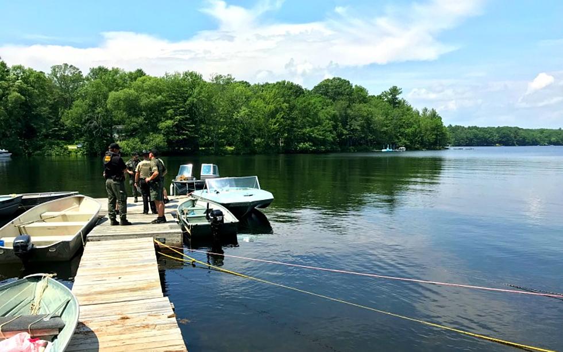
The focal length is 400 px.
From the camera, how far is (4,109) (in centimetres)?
6800

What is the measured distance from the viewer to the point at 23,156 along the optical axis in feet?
235

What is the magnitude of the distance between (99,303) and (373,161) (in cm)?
6489

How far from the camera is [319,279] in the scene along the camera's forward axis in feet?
36.0

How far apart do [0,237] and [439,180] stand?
35.6 meters

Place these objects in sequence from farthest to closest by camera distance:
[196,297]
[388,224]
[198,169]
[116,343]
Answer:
[198,169]
[388,224]
[196,297]
[116,343]

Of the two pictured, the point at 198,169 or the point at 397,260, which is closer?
the point at 397,260

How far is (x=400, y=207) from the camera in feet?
77.2

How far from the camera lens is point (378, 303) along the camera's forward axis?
934cm

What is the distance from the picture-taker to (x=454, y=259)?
12969 millimetres

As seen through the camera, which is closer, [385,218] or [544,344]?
[544,344]

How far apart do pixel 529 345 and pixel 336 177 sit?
1323 inches

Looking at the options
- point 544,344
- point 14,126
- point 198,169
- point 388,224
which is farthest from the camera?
point 14,126

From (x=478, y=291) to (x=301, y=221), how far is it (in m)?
9.80

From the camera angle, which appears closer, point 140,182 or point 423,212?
point 140,182

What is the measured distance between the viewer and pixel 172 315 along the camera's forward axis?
22.1 feet

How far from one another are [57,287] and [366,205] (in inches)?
757

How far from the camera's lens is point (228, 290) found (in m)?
10.1

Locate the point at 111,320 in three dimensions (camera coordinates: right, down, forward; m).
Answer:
(-2.79, 2.38, 6.59)

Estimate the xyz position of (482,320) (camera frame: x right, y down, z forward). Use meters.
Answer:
(4.28, 3.06, 8.53)

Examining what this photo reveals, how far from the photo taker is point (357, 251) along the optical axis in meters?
13.8

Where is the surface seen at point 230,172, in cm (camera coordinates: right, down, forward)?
(-560, -38, 4375)

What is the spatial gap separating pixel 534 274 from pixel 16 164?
59839mm
